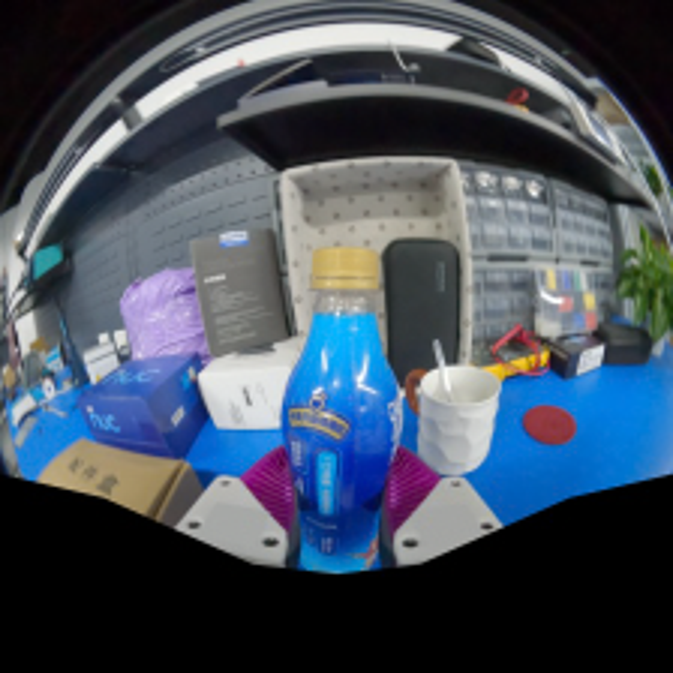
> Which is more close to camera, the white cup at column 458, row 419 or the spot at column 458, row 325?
the white cup at column 458, row 419
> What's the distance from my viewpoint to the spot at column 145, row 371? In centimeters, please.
33.4 cm
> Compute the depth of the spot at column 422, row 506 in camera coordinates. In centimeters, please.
7.8 cm
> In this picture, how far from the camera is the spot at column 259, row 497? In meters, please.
0.085 m
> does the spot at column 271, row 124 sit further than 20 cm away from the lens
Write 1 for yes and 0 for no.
1
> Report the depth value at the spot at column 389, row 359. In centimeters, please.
38.3 cm
